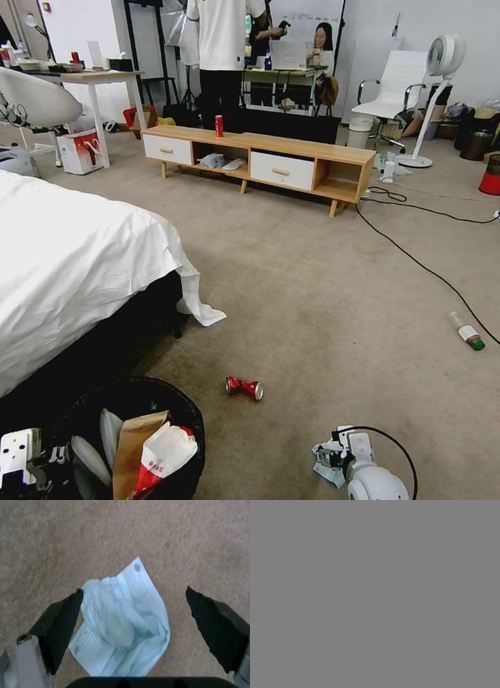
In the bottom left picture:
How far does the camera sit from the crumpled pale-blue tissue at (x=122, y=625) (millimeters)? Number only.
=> 128
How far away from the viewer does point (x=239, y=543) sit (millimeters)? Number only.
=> 179
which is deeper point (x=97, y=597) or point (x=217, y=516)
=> point (x=217, y=516)
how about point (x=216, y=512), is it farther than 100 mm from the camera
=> yes
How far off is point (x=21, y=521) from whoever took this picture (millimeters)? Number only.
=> 151
